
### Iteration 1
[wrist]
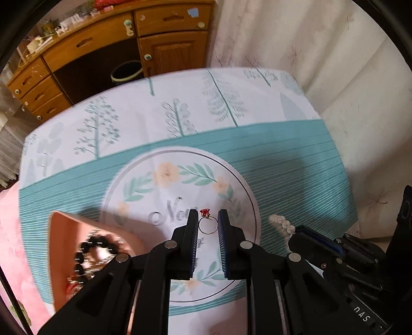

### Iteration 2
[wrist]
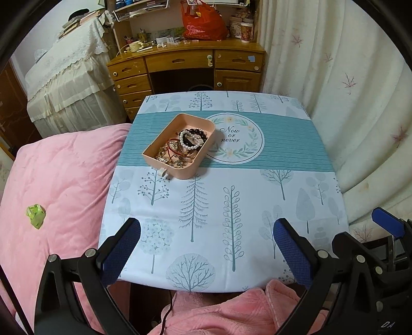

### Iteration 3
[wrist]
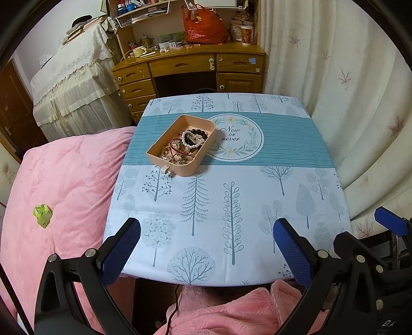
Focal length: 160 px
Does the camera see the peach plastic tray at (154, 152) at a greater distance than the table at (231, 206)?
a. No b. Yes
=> b. Yes
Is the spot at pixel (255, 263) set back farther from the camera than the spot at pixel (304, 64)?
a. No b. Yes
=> a. No
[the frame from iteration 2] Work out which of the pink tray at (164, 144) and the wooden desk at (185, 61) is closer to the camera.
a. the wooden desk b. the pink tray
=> b. the pink tray
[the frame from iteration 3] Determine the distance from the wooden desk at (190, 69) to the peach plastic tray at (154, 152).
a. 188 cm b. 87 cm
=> b. 87 cm
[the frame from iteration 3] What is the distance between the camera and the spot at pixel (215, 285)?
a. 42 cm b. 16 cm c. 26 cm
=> c. 26 cm
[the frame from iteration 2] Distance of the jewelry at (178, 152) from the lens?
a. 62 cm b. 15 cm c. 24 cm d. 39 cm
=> d. 39 cm
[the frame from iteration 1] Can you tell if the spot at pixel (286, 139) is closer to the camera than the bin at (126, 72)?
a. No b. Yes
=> b. Yes
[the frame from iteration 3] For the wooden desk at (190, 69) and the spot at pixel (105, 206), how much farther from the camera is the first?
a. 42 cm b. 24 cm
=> a. 42 cm
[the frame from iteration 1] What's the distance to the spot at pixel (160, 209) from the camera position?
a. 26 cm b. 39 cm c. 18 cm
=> c. 18 cm
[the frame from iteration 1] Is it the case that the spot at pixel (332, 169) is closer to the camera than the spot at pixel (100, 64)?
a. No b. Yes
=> b. Yes
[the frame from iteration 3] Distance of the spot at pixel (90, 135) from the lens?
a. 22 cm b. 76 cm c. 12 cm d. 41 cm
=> b. 76 cm
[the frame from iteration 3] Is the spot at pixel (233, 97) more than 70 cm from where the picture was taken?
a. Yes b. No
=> b. No
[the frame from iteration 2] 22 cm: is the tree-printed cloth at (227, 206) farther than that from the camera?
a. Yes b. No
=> a. Yes
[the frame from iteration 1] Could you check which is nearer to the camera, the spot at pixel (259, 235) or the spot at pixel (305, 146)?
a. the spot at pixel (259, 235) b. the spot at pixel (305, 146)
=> a. the spot at pixel (259, 235)
